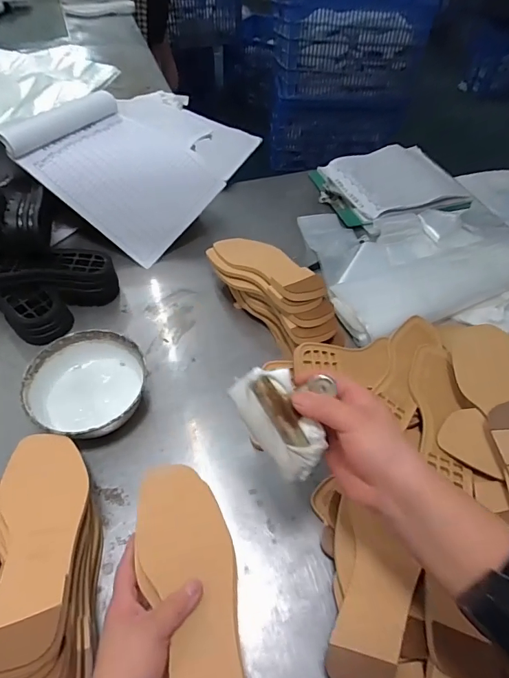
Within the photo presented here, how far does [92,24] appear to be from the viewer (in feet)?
4.23

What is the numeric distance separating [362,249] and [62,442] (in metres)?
0.57

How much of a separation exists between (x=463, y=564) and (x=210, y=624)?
22.1 cm

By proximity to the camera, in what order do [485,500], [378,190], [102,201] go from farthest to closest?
[378,190] → [102,201] → [485,500]

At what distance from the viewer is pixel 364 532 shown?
17.54 inches

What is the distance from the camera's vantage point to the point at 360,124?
1.68m

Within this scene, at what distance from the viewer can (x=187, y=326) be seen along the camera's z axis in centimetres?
67.3

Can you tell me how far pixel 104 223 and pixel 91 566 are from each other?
0.52 meters

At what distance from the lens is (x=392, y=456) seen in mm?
325

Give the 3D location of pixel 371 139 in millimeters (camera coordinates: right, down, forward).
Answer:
(470, -806, 1701)

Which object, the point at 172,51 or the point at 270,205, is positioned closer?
the point at 270,205

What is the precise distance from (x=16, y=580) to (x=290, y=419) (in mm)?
273

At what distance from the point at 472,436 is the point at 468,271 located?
0.34 metres

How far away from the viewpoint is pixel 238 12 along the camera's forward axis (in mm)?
1849

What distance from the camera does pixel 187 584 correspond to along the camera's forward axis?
38.7cm

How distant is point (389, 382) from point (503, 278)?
30.3cm

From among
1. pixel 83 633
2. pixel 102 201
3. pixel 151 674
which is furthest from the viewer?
pixel 102 201

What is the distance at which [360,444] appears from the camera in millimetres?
337

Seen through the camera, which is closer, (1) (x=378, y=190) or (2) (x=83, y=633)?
(2) (x=83, y=633)

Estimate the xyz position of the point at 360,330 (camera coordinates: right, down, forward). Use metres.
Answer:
(0.164, -0.013, 0.654)

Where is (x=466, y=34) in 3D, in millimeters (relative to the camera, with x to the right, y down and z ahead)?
(939, -1354, 1872)

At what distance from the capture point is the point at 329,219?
81.2 cm

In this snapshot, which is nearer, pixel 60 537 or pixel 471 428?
pixel 60 537
